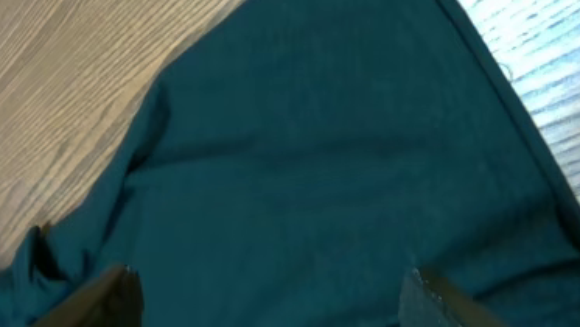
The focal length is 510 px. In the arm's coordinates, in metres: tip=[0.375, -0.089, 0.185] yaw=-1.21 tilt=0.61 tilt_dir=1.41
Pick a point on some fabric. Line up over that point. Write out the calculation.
Fabric: at (333, 162)
Where the gripper would land: (465, 130)
Offset right in the image ≈ -0.074 m
Offset up in the image ≈ -0.027 m
Image right, in the arm's axes = (cos(yaw), sin(yaw)) = (cos(-1.21), sin(-1.21)) = (0.353, -0.936)
Image up, in the arm's axes = (-sin(yaw), cos(yaw)) = (0.936, 0.353)
Move = offset right × image right + offset up × image up = -0.074 × (0.353, -0.936) + (-0.027) × (0.936, 0.353) = (-0.051, 0.060) m
New position = tip + move = (0.375, -0.089) + (-0.051, 0.060) = (0.324, -0.029) m
Length of the move = √((-0.051)² + 0.060²) = 0.079 m
Lined up before moving (within 0.02 m)? 0.079 ≥ 0.02, so no
